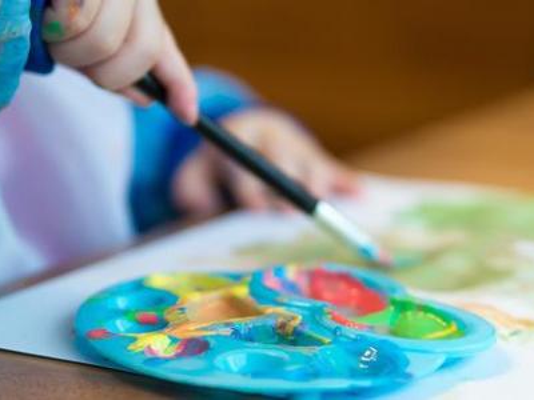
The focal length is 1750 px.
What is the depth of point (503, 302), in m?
0.714
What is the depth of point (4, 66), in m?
0.643
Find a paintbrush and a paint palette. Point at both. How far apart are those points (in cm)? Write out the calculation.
Paintbrush: pixel (279, 180), depth ≈ 77.9 cm
Paint palette: pixel (279, 328), depth ≈ 64.0 cm
Offset across the image ≈ 5.6 cm
Depth offset = 77.9 − 64.0 = 13.9 cm
Total distance = √(offset across the image² + depth offset²) = √(5.6² + 13.9²) = 15.0 cm
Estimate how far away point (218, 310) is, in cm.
66.7
